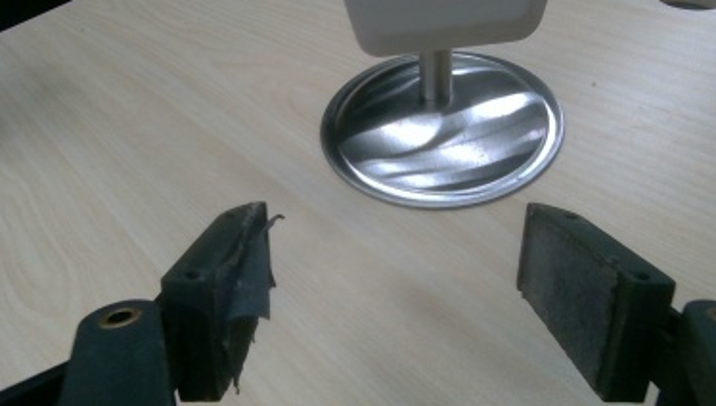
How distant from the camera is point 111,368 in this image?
5.5 centimetres

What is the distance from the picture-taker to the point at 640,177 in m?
0.21

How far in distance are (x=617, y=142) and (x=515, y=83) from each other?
69 millimetres

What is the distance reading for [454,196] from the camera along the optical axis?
0.718 ft

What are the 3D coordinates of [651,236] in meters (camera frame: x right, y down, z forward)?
(0.136, 0.016, 0.192)

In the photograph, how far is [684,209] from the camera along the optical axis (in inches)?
7.80

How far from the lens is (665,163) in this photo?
0.22m

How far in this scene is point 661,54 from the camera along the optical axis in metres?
0.27

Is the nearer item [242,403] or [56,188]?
[242,403]

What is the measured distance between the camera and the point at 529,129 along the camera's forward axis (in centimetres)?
24.1

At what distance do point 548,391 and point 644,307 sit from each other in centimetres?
10.9

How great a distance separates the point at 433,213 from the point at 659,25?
231mm

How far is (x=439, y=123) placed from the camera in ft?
0.83

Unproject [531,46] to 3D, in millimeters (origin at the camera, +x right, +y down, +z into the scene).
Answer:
(125, -112, 298)

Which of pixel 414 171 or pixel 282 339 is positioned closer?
pixel 282 339

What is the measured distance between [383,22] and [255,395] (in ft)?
0.52

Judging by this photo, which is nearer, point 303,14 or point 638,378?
point 638,378

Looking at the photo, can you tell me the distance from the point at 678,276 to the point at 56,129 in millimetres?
405

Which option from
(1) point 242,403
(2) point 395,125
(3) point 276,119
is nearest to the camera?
(1) point 242,403

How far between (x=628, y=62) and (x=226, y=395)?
0.31m

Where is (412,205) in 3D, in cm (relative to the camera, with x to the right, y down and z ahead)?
(2.9, 0.1, 22.0)

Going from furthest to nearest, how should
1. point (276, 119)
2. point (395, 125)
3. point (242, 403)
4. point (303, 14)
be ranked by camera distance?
point (303, 14), point (276, 119), point (395, 125), point (242, 403)

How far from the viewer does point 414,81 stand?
276mm
